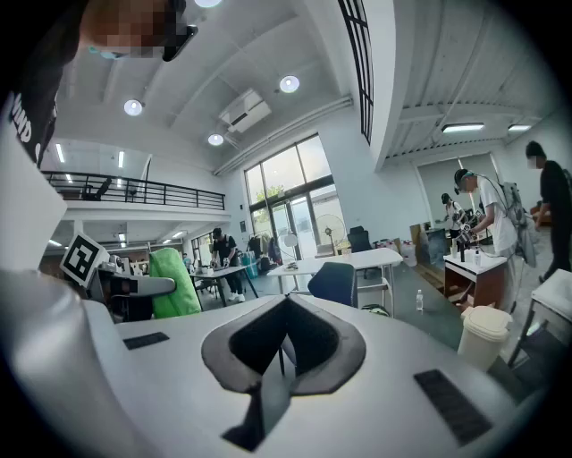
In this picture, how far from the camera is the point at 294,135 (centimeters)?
Roughly 421.2 cm.
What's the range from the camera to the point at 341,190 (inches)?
Approximately 147.3 in.
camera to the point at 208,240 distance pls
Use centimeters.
It's roughly 688.3 cm from the lens.
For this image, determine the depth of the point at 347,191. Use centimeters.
366.4 cm.
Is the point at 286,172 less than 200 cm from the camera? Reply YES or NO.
NO.
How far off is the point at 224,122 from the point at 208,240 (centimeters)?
About 575.5 cm.
